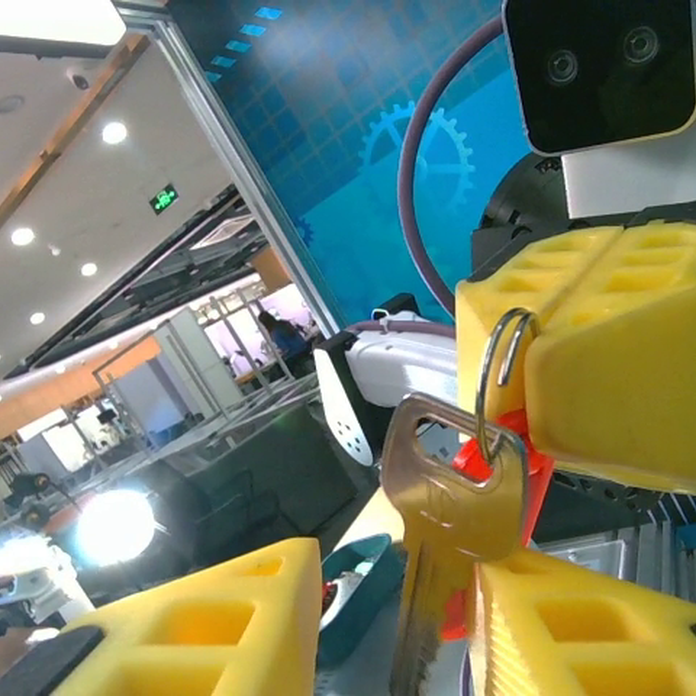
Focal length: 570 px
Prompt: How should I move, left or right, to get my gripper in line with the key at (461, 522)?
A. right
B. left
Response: A

